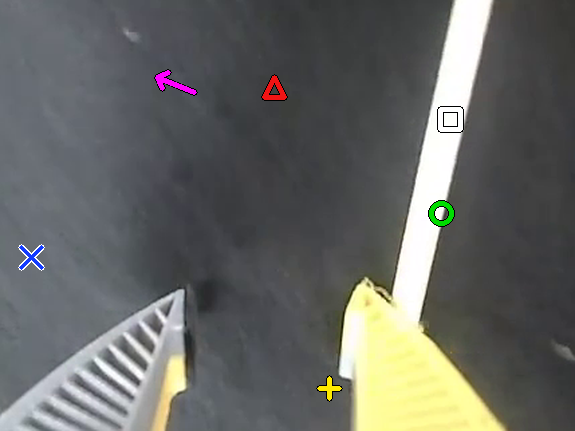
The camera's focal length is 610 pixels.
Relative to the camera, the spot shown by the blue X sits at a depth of 124 mm.
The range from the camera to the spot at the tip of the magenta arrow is 113 mm.
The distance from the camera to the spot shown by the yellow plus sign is 133 mm.
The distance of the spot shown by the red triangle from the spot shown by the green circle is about 40 mm.
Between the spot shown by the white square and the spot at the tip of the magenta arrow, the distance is 55 mm.
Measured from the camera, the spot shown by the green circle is 121 mm away.
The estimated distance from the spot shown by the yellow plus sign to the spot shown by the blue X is 69 mm.
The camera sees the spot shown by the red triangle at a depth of 114 mm.
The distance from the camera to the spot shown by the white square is 116 mm.
